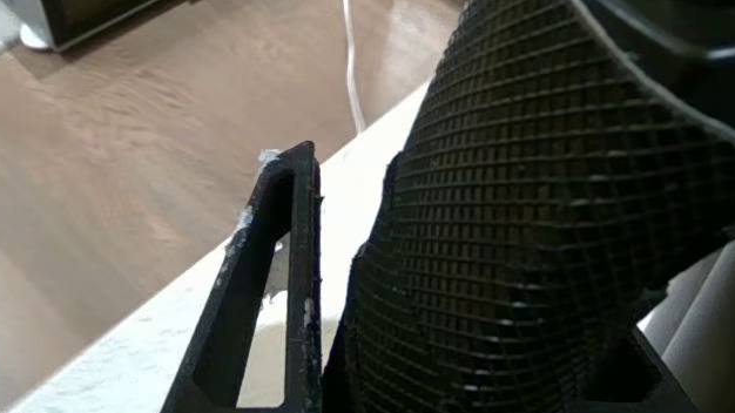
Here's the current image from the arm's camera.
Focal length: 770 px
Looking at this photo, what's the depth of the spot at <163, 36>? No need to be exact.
172 centimetres
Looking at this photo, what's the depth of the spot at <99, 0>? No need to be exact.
161 centimetres
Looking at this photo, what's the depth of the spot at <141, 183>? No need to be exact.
149 centimetres
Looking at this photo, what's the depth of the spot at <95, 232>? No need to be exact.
142 centimetres
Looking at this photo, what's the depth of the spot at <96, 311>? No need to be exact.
134 centimetres
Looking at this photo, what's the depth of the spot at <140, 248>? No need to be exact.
141 centimetres
